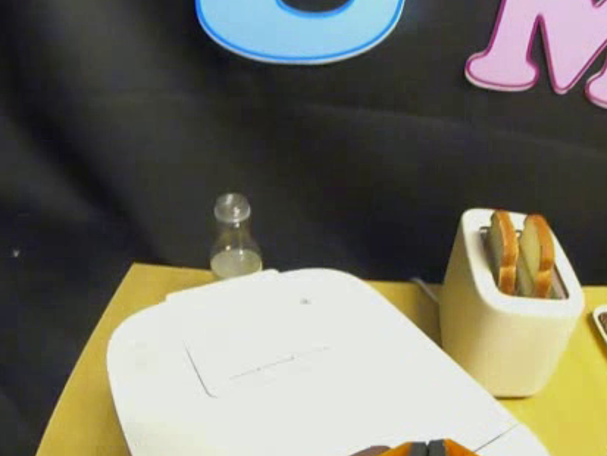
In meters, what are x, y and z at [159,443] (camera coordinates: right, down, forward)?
(-0.092, 0.139, 0.242)

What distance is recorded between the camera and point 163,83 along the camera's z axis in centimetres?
59.9

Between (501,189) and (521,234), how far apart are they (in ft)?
0.676

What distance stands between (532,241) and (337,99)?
33.6cm

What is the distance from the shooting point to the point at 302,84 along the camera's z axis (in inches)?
23.93

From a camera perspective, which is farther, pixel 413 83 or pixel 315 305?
pixel 413 83

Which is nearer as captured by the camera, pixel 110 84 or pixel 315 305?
pixel 315 305

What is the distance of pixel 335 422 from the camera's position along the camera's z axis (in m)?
0.260

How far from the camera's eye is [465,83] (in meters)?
0.595

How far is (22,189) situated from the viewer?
66.2cm

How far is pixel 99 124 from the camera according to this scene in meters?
0.617

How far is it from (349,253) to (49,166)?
0.509 meters

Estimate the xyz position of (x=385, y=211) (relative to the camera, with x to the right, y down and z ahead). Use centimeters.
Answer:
(12.5, -3.0, 71.2)

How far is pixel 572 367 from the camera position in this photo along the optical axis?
51.7 cm

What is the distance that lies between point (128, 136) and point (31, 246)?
0.296 m

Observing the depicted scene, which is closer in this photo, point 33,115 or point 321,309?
point 321,309

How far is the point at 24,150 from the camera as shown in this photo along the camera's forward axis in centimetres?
62.9

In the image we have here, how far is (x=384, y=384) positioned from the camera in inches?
11.44

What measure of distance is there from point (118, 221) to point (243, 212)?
0.978 feet

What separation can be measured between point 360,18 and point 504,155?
0.314 m

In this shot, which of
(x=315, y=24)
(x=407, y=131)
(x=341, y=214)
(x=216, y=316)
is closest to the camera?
(x=216, y=316)

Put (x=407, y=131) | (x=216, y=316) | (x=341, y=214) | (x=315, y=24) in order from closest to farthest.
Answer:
1. (x=216, y=316)
2. (x=315, y=24)
3. (x=407, y=131)
4. (x=341, y=214)

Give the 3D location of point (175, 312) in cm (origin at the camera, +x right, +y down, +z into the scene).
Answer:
(-10.2, 7.3, 35.2)
